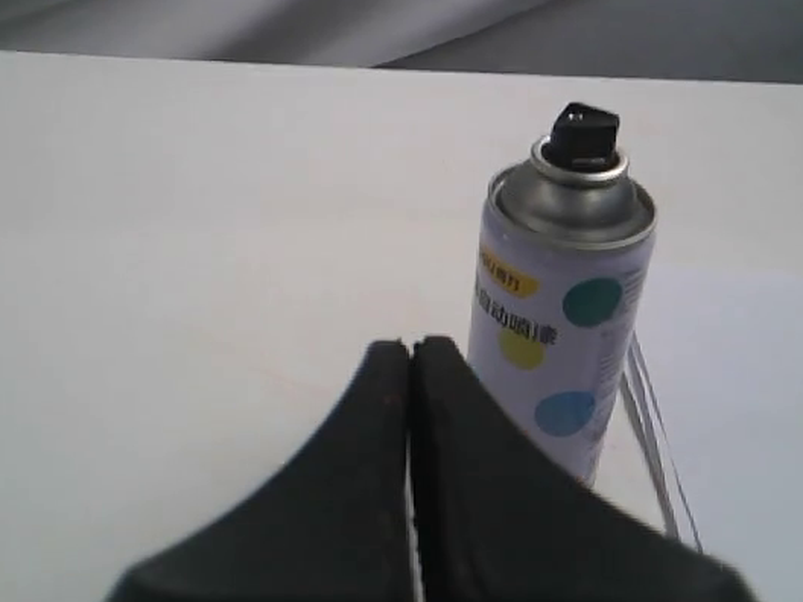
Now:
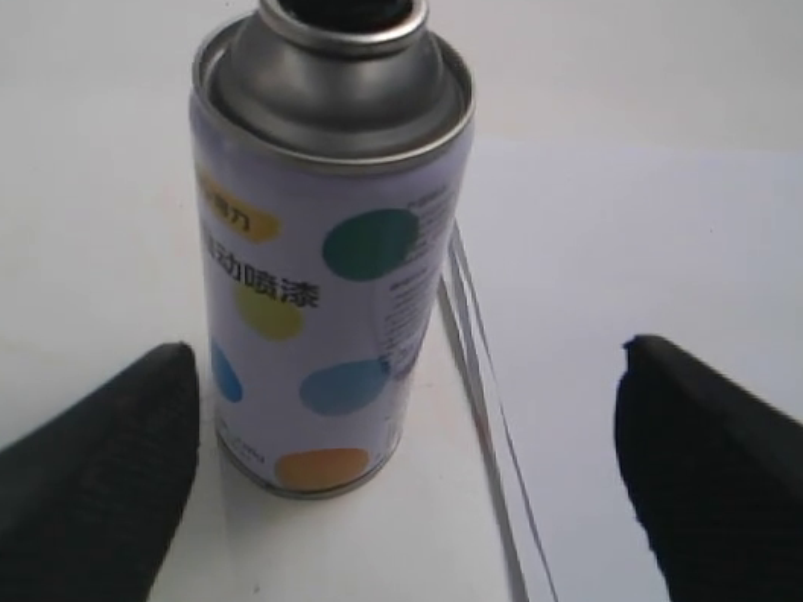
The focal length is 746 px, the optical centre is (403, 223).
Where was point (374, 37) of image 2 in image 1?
[598, 175]
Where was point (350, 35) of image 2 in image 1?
[584, 174]
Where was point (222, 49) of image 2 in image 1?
[503, 180]
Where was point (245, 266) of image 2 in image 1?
[511, 315]
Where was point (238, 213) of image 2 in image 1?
[512, 279]
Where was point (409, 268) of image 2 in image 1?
[615, 322]
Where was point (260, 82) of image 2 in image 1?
[527, 199]
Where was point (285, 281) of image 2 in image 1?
[536, 325]
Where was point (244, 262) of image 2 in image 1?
[510, 312]
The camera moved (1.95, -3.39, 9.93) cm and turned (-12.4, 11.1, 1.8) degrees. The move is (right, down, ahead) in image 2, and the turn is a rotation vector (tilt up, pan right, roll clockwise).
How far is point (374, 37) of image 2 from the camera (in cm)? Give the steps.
Same point in image 1: (598, 175)
Lens distortion: small
With the camera's turn undone = (598, 175) rotated by (12.4, -11.1, -1.8) degrees = (449, 8)
Shift in x = 449 − 374 = 75 px
Pixels from centre = 449 − 403 = 46 px
Depth = (focal length × move right − pixels from centre × move ahead) / shift = (746 × 1.95 − 46 × 9.93) / 75 = (1454.7 − 456.78) / 75 = 997.92 / 75 = 13.3 cm
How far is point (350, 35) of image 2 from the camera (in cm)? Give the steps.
Same point in image 1: (584, 174)
Lens distortion: small
With the camera's turn undone = (584, 174) rotated by (12.4, -11.1, -1.8) degrees = (435, 7)
Shift in x = 435 − 350 = 85 px
Pixels from centre = 435 − 403 = 32 px
Depth = (focal length × move right − pixels from centre × move ahead) / shift = (746 × 1.95 − 32 × 9.93) / 85 = (1454.7 − 317.76) / 85 = 1136.94 / 85 = 13.4 cm
